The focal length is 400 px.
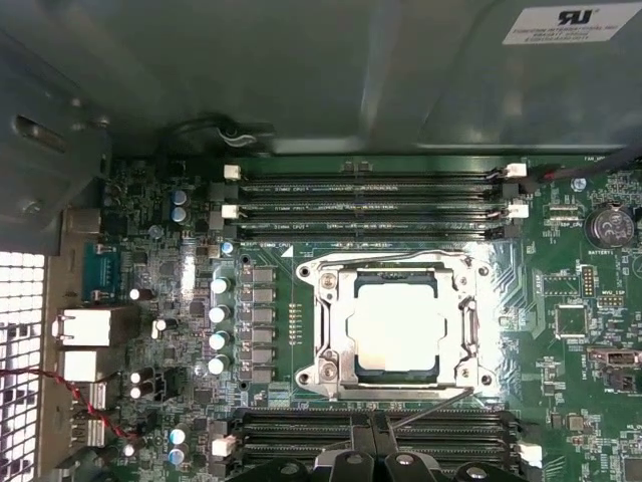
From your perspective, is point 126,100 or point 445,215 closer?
point 126,100

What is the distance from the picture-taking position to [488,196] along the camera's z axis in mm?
208

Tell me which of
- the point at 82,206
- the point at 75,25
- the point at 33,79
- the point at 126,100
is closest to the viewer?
the point at 75,25

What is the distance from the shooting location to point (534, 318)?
206 mm

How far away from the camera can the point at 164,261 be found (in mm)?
216

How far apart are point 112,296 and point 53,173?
0.085m

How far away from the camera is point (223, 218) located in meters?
0.210

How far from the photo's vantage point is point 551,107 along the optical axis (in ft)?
0.528

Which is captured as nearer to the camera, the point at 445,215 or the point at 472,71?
the point at 472,71

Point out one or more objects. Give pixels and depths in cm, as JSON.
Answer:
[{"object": "cpu cover", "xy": [470, 325], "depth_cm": 20.1}]

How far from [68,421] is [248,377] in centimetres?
8.9

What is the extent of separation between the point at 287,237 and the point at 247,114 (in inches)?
2.64

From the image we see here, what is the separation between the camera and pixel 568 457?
20.0 cm

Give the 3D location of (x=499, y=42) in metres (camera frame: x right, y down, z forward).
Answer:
(0.053, -0.061, 0.118)

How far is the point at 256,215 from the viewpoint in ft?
0.699

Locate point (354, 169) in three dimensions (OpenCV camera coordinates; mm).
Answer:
(18, -42, 216)

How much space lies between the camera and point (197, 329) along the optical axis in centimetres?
21.2

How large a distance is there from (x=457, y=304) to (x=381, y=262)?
0.144 feet
